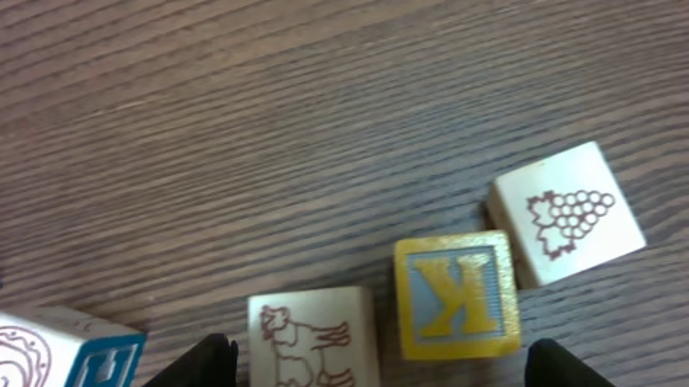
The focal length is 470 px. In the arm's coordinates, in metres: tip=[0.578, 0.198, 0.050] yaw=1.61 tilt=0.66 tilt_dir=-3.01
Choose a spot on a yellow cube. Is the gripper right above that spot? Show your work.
Yellow cube: pixel (457, 297)
Going straight down, the gripper lands at: (399, 350)
Offset right in the image ≈ 0.013 m
Offset up in the image ≈ 0.012 m
Image right, in the arm's axes = (cos(yaw), sin(yaw)) = (cos(1.61), sin(1.61)) = (-0.039, 0.999)
Image up, in the arm's axes = (-sin(yaw), cos(yaw)) = (-0.999, -0.039)
Move = offset right × image right + offset up × image up = 0.013 × (-0.039, 0.999) + 0.012 × (-0.999, -0.039) = (-0.012, 0.013) m
Target = tip + move = (0.578, 0.198) + (-0.012, 0.013) = (0.566, 0.211) m
Length of the move = √((-0.012)² + 0.013²) = 0.018 m
Lined up (within 0.02 m)? 0.018 < 0.02, so yes
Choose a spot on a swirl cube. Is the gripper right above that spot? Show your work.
Swirl cube: pixel (6, 371)
Going straight down, the gripper lands at: (399, 350)
Offset right in the image ≈ -0.105 m
Offset up in the image ≈ -0.008 m
Image right, in the arm's axes = (cos(yaw), sin(yaw)) = (cos(1.61), sin(1.61)) = (-0.039, 0.999)
Image up, in the arm's axes = (-sin(yaw), cos(yaw)) = (-0.999, -0.039)
Move = offset right × image right + offset up × image up = -0.105 × (-0.039, 0.999) + (-0.008) × (-0.999, -0.039) = (0.012, -0.105) m
Target = tip + move = (0.578, 0.198) + (0.012, -0.105) = (0.590, 0.093) m
Length of the move = √(0.012² + (-0.105)²) = 0.106 m
Lined up (within 0.02 m)? 0.106 ≥ 0.02, so no
